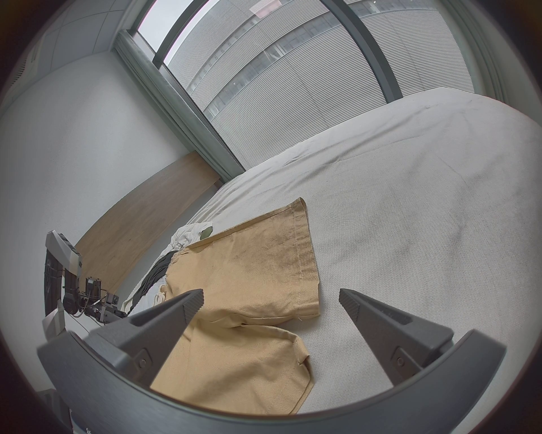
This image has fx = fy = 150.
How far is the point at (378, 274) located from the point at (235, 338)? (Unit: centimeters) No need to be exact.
Roughly 18 cm.

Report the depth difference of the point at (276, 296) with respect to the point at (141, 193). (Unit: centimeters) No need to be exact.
Roughly -70 cm.

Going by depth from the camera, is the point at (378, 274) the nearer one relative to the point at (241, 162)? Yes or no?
Yes.

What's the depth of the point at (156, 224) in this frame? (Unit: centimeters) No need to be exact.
Roughly 89 cm.

